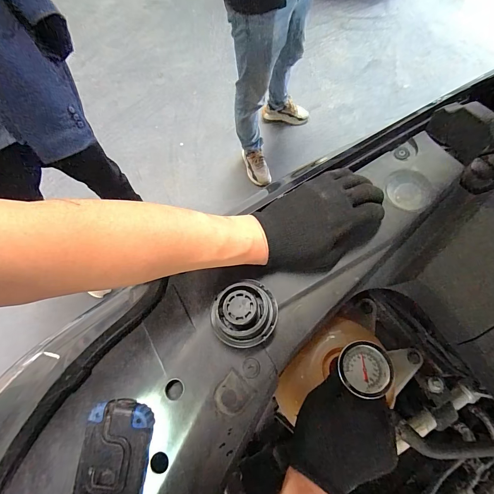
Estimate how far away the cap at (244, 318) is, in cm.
33.5
